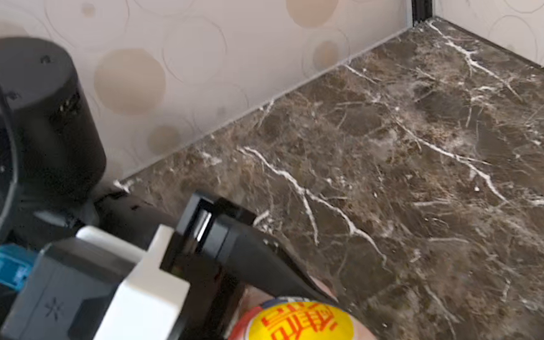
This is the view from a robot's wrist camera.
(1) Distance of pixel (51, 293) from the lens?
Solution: I'd estimate 13.4 cm.
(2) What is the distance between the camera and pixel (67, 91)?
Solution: Close to 20.5 cm.
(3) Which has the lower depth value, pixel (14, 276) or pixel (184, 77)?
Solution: Pixel (14, 276) is in front.
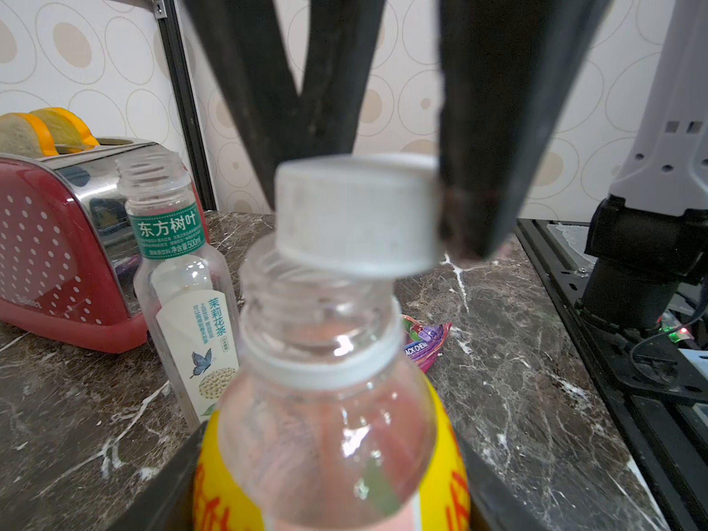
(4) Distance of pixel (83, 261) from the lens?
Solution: I'd estimate 25.5 cm.
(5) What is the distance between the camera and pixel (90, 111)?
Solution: Close to 48.6 cm.
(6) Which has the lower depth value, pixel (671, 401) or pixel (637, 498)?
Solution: Pixel (637, 498) is in front.
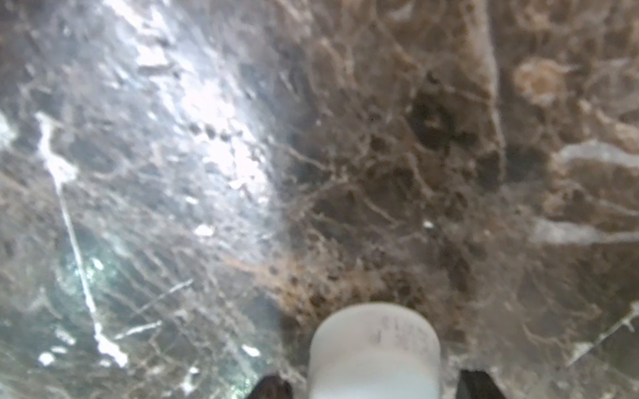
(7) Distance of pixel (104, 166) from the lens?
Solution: I'd estimate 8.5 cm.
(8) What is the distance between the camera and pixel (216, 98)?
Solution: Close to 7.4 cm.
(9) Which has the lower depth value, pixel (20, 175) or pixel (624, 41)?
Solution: Pixel (624, 41) is in front.
